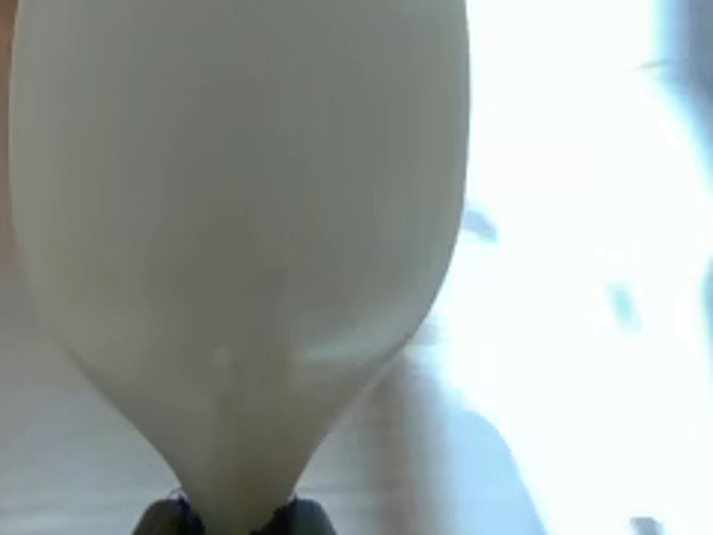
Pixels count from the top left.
Along the viewing direction, how far away is point (476, 203)?
About 29.5 cm
In this image, which is closer: point (696, 289) or point (256, 497)?
Point (256, 497)
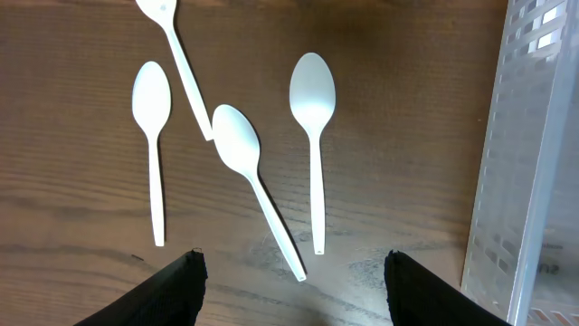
Along the viewing direction, how far away is point (460, 134)?
About 23.0 cm
In this image, which is closer: point (456, 75) or point (169, 250)?
Point (456, 75)
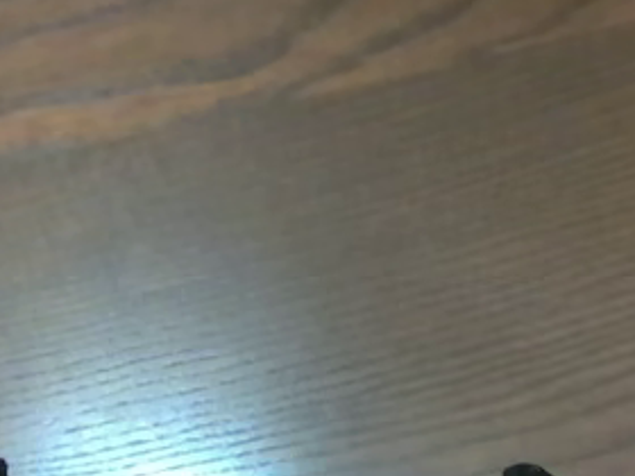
Along the viewing direction, how far away is point (393, 236)?
About 29.1 cm
